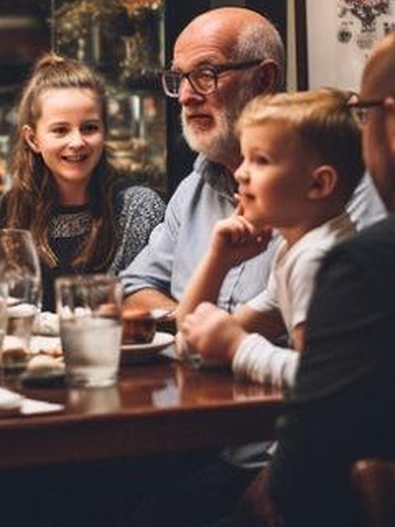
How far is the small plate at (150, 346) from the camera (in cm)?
273.6
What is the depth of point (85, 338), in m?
2.520
